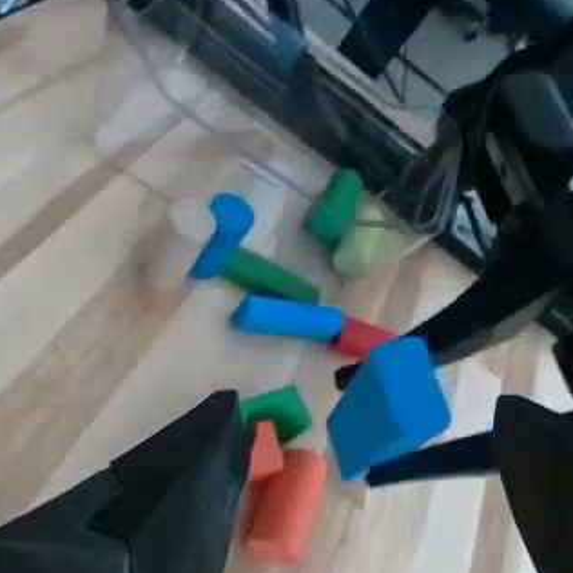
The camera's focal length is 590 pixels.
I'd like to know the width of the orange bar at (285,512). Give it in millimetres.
Roughly 33mm.
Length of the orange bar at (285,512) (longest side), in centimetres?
Estimated 6.4cm.
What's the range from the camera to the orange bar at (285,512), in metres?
Maybe 0.325m.
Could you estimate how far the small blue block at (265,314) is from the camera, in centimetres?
39.5cm, roughly.
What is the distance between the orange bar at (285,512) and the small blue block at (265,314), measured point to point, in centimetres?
It's about 13.1cm.
